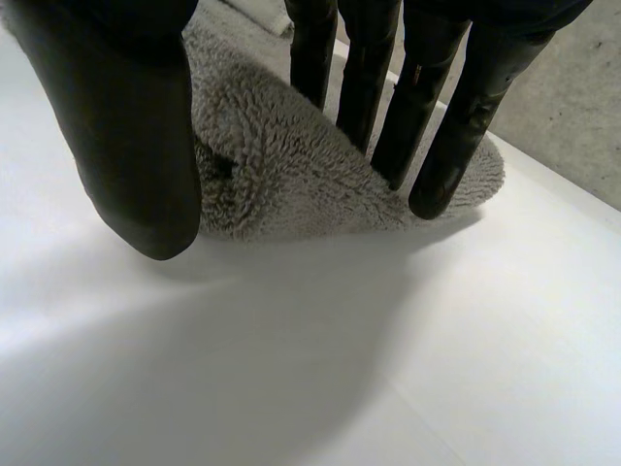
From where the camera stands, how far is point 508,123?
0.562 metres

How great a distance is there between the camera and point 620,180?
491 millimetres

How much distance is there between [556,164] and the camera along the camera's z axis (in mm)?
533

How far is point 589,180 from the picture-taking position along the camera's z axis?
512 millimetres

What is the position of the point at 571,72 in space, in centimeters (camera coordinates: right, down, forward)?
(35.1, -20.9, 50.2)

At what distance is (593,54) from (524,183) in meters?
0.227

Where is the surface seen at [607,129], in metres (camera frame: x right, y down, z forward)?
(0.389, -0.130, 0.489)

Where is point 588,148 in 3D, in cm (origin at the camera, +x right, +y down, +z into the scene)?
(37.6, -10.9, 50.6)

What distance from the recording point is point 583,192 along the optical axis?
1.645ft

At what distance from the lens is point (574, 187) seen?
505mm

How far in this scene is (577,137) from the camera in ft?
1.678

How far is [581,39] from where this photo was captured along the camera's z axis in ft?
1.602

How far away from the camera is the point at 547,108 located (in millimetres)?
527
